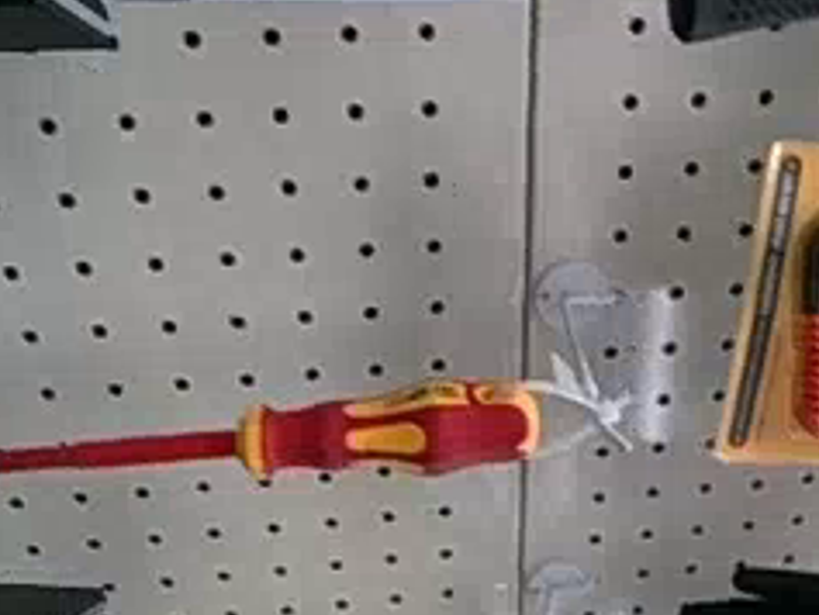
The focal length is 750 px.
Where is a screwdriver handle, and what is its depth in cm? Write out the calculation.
Position in the image: (444, 426)
Endpoints: (244, 457), (538, 413)
Span in pixels = √((538 − 244)² + (457 − 413)²) = 297 px
Real span ≈ 9.9 cm
Distance from the camera = focal length × real span / span in pixels = 750 × 9.9 / 297 = 25.0 cm
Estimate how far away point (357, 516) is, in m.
0.383
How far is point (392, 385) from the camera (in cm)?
35.1
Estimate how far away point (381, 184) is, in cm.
31.0
